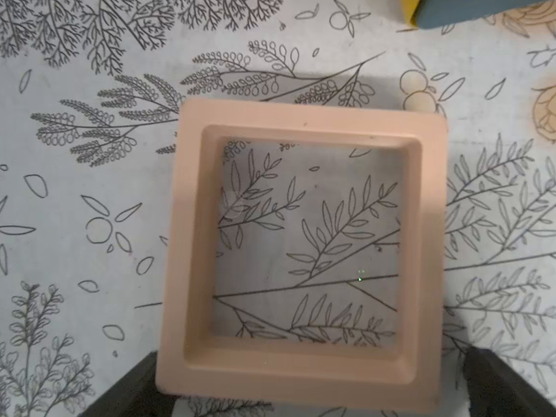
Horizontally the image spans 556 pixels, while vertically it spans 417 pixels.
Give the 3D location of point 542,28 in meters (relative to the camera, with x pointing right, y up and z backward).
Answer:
(0.084, 0.054, -0.090)

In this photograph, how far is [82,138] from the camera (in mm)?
110

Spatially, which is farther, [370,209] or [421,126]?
[370,209]

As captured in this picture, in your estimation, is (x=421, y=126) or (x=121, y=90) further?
(x=121, y=90)

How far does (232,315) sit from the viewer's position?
10.4cm

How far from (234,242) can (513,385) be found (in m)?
0.08

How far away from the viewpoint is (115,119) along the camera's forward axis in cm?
10.9

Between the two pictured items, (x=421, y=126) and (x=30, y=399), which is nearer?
(x=421, y=126)

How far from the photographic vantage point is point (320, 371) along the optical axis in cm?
8.5

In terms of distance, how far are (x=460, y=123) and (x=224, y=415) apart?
0.362 ft

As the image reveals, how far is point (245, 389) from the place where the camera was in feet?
0.28

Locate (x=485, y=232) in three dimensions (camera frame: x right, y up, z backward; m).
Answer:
(0.064, -0.007, -0.094)

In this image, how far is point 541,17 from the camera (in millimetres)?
90

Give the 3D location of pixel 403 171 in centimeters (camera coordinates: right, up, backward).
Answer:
(3.8, 1.0, -9.3)

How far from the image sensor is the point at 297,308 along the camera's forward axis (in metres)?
0.10

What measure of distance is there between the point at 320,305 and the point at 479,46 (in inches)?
3.59

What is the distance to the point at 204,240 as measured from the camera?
0.09 meters

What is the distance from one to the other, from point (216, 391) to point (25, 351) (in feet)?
0.22

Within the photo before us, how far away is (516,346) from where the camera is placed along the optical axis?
94 mm

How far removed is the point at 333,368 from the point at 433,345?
0.03 meters

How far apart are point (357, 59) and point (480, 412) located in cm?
10.0
